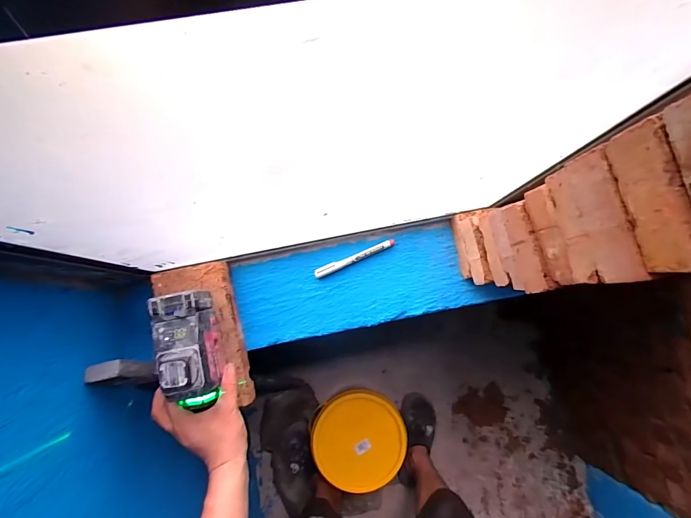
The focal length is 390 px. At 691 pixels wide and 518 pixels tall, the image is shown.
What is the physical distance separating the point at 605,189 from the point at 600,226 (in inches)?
1.21

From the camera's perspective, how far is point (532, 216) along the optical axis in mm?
412

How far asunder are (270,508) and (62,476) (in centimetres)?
89.7

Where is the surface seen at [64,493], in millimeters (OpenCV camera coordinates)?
(-311, 260, 438)

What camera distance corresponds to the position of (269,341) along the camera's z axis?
2.080 feet

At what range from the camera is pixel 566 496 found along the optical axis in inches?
48.20

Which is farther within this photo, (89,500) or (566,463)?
(566,463)

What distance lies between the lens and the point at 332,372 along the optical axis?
1.25m

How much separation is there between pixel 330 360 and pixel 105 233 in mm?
915

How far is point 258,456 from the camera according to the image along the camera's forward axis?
1198mm

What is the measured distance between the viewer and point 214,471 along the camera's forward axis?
483mm

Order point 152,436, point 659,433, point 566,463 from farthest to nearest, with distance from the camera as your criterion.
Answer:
point 566,463 → point 659,433 → point 152,436

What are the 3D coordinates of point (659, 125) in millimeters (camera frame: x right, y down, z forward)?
(194, -82, 236)

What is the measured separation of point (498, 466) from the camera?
4.031 feet

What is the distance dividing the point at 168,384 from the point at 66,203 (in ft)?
0.73

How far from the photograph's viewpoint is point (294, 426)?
116.9 cm

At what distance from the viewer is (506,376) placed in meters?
1.25

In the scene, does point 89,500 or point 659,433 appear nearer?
point 89,500

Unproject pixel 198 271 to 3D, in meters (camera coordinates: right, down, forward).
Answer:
(-0.223, 0.019, 0.595)

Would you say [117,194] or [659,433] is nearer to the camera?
[117,194]

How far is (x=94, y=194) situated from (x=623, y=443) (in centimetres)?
130.3

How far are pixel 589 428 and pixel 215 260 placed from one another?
116.6 cm

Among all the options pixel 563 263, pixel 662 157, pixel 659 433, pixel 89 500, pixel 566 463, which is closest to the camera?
pixel 662 157
